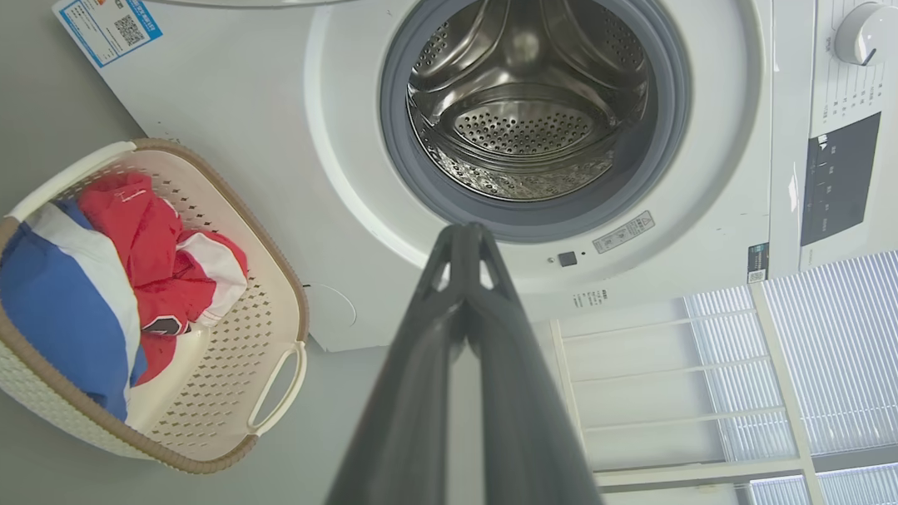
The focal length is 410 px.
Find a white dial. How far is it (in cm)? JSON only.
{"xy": [865, 37], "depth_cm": 36.0}
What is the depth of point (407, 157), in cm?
50.0
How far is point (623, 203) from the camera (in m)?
0.499
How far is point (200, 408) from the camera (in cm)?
44.8
